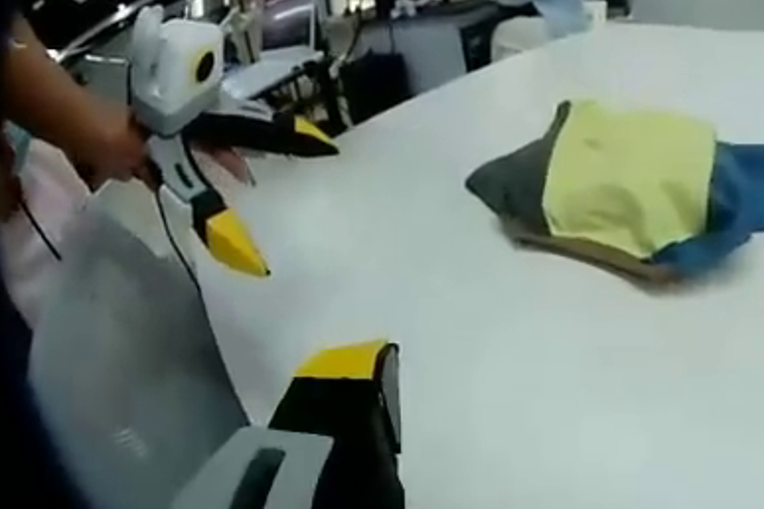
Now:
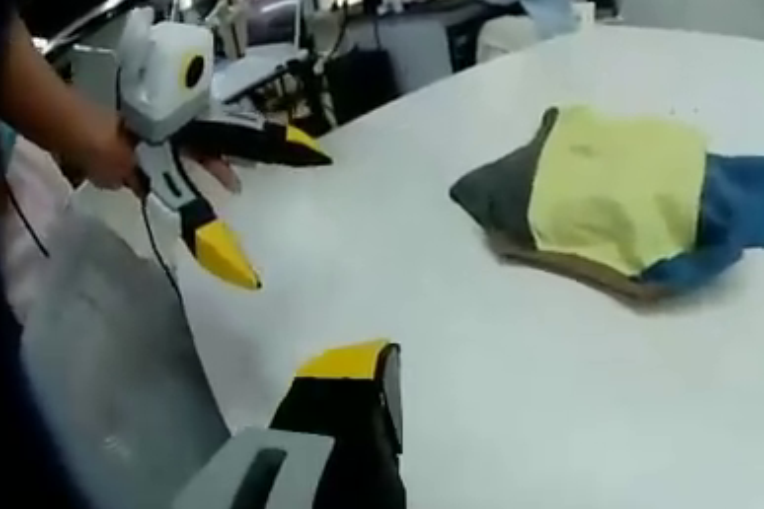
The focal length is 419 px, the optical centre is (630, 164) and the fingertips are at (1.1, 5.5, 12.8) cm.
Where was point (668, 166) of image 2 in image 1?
[677, 155]
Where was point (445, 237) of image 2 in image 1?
[459, 227]
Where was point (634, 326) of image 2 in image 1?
[645, 308]
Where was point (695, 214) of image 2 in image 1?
[705, 199]
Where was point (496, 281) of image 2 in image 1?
[510, 266]
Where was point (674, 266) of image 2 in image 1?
[684, 249]
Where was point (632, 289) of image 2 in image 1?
[644, 270]
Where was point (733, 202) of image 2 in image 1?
[741, 188]
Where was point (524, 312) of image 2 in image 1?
[537, 295]
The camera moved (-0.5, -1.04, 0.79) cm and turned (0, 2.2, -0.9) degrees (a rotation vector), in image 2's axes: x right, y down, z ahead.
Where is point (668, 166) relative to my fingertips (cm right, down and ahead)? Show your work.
Same point in image 1: (677, 155)
Lens distortion: too large to triangulate
Depth ≈ 35.6 cm
Right of the camera = (x − centre x) × depth ÷ focal length = (668 − 630) × 35.6 ÷ 419 = 3.2 cm
Down from the camera = (y − centre y) × depth ÷ focal length = (166 − 164) × 35.6 ÷ 419 = 0.2 cm
From the fingertips = (right, down, depth) − fingertips = (3.2, 0.2, 35.6) − (1.1, 5.5, 12.8) = (2.1, -5.3, 22.8) cm
Between the fingers? no
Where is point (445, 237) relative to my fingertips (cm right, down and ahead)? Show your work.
Same point in image 1: (459, 227)
Lens distortion: too large to triangulate
Depth ≈ 33.4 cm
Right of the camera ≈ -16.1 cm
Down from the camera ≈ 6.4 cm
From the fingertips = (right, down, depth) − fingertips = (-16.1, 6.4, 33.4) − (1.1, 5.5, 12.8) = (-17.2, 0.9, 20.6) cm
Between the fingers? no
